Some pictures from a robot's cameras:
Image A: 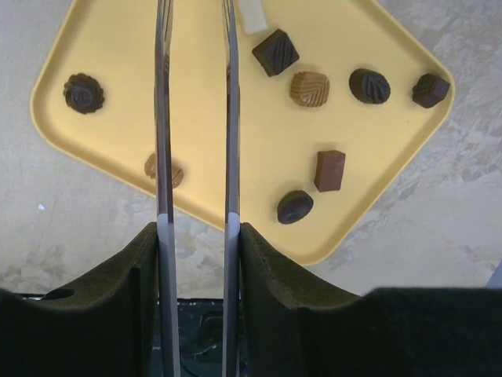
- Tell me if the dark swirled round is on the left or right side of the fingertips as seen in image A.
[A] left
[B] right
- A
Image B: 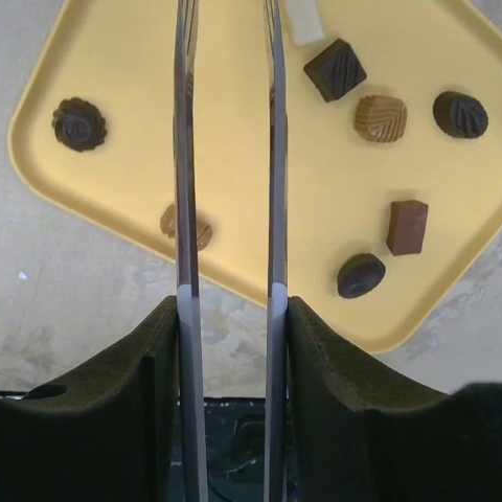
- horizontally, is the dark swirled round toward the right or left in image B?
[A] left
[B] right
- A
